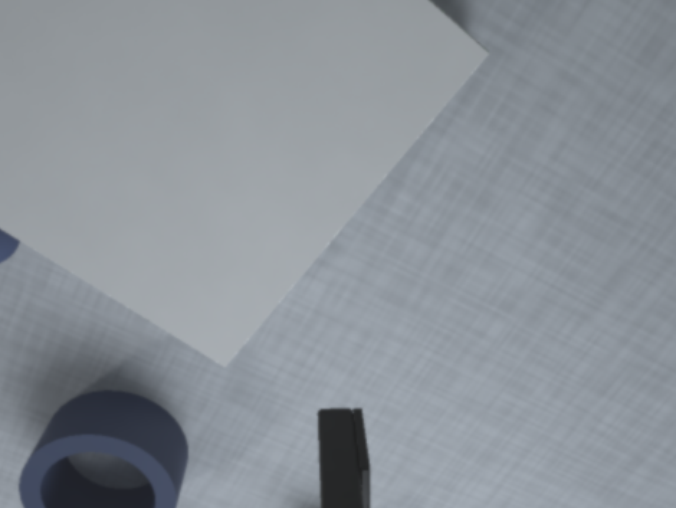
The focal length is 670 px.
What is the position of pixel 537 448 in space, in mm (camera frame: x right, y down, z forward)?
(148, 144, 497)

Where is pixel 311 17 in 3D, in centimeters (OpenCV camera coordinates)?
(-1.3, -11.4, 32.2)

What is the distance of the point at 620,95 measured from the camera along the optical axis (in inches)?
15.48

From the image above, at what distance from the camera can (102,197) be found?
0.355 meters

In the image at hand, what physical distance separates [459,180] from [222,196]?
5.80 inches

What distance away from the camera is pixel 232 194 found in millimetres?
357

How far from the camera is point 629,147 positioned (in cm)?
40.6

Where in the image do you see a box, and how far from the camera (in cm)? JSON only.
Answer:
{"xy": [187, 104], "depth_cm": 33.7}

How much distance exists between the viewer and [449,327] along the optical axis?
17.81 inches

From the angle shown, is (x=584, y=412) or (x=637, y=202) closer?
(x=637, y=202)

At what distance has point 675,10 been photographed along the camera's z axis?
1.231ft

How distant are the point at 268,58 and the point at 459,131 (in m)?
0.129

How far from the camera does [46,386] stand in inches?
18.14

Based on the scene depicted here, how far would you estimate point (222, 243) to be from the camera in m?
0.368

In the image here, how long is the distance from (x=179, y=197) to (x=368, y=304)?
0.495 feet

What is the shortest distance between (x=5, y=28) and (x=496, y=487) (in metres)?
0.445
